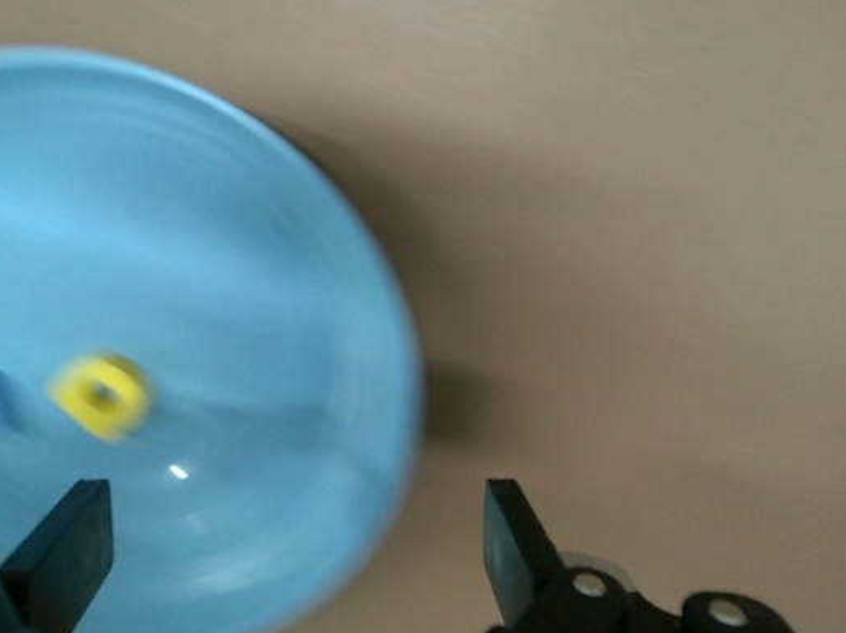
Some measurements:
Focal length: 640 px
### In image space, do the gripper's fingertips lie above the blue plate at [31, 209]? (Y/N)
N.

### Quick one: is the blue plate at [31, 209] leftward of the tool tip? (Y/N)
Y.

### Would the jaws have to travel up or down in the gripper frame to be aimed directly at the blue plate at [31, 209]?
Up.

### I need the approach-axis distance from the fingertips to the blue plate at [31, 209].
1.3 in.

